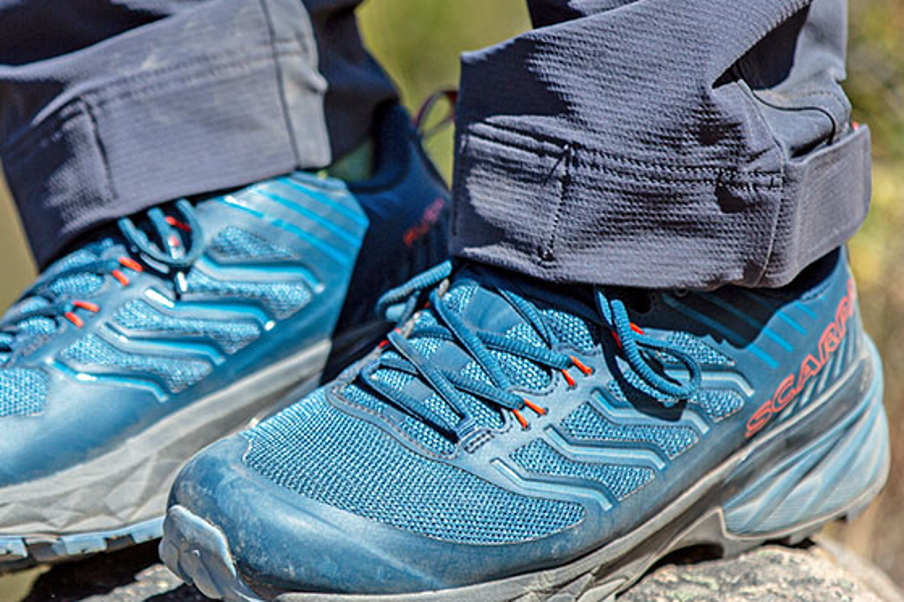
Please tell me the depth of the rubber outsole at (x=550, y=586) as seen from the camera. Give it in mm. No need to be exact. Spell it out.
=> Seven hundred twenty-four millimetres.
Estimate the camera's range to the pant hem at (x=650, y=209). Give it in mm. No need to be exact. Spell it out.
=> Seven hundred millimetres.
